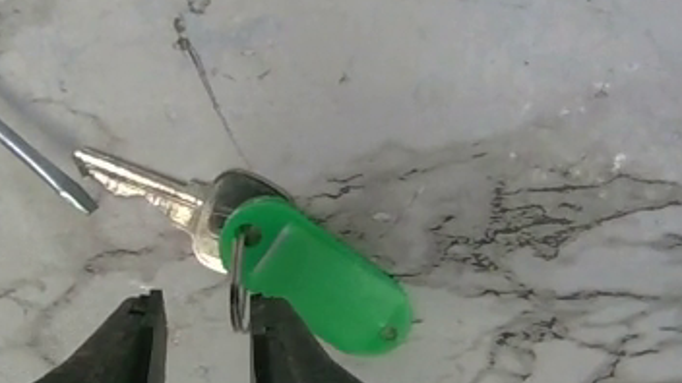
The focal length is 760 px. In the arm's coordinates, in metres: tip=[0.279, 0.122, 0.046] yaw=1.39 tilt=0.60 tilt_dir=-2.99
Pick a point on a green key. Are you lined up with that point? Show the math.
Green key: at (293, 260)
Where the gripper would land if it went straight down: (232, 274)
Error right in the image ≈ 0.014 m
Error up in the image ≈ 0.004 m
Image right, in the arm's axes = (cos(yaw), sin(yaw)) = (cos(1.39), sin(1.39)) = (0.180, 0.984)
Image up, in the arm's axes = (-sin(yaw), cos(yaw)) = (-0.984, 0.180)
Move = error right × image right + error up × image up = 0.014 × (0.180, 0.984) + 0.004 × (-0.984, 0.180) = (-0.001, 0.014) m
Goal = tip + move = (0.279, 0.122) + (-0.001, 0.014) = (0.278, 0.136) m
Length of the move = √((-0.001)² + 0.014²) = 0.014 m
Lined up (within 0.02 m)? 0.014 < 0.02, so yes
